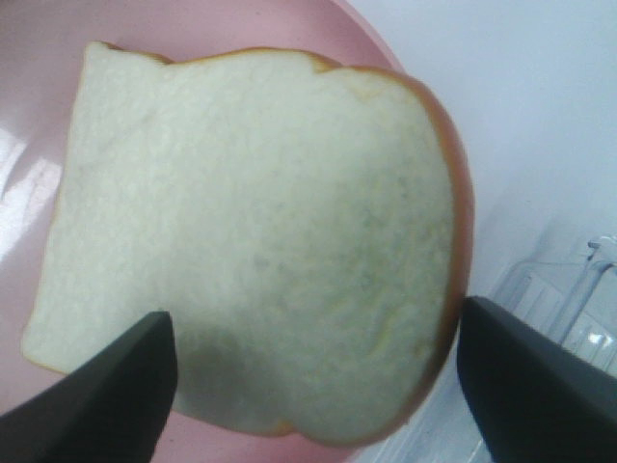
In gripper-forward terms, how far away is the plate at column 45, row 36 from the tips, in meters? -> 0.071
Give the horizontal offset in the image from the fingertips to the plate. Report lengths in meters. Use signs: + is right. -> -0.085
